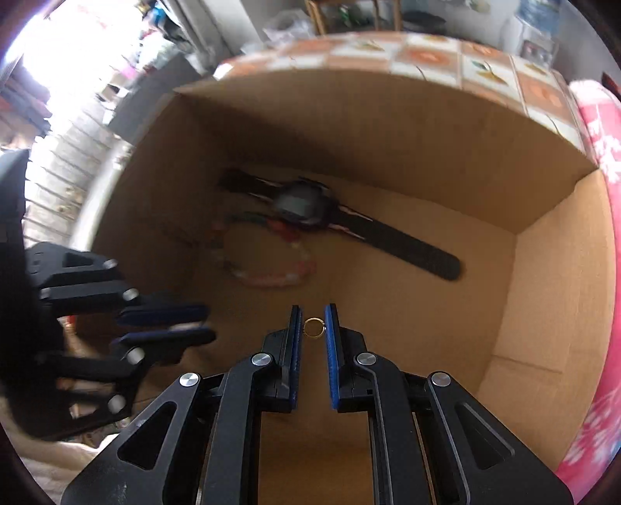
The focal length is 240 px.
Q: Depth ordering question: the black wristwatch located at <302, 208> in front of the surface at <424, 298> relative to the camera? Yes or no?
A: no
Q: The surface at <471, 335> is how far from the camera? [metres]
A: around 0.146 m
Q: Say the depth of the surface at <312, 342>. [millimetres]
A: around 175 mm
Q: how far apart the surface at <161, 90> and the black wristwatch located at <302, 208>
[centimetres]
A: around 128.0 cm
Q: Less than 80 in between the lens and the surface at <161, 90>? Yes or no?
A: yes
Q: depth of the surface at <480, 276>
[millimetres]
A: around 155 mm
